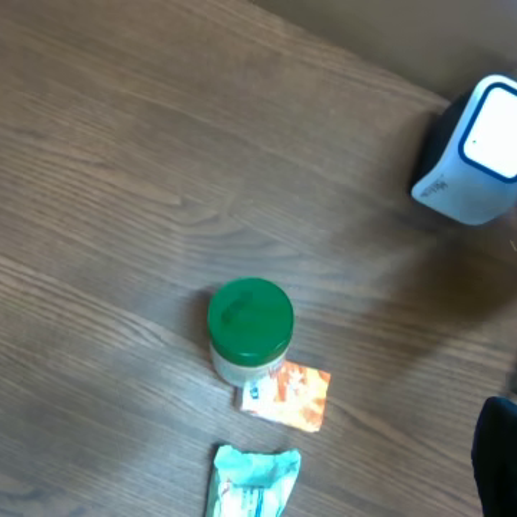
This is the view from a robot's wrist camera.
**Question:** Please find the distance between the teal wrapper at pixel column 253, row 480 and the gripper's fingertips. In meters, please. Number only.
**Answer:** 0.330

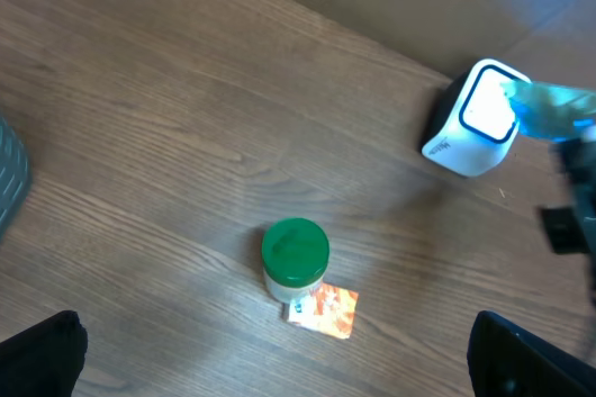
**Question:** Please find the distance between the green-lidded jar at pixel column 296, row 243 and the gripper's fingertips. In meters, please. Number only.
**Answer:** 0.262

